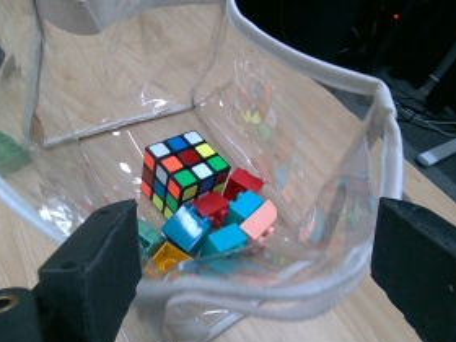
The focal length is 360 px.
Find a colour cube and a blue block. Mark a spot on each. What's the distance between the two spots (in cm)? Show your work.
Colour cube: pixel (186, 168), depth ≈ 30.4 cm
Blue block: pixel (186, 227), depth ≈ 29.4 cm
Offset in the image plane ≈ 4.9 cm
Depth offset = 30.4 − 29.4 = 1.0 cm
Total distance = √(offset in the image plane² + depth offset²) = √(4.9² + 1.0²) = 5.0 cm
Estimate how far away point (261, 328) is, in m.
0.294
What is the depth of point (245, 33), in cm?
20.9
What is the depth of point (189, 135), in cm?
33.0
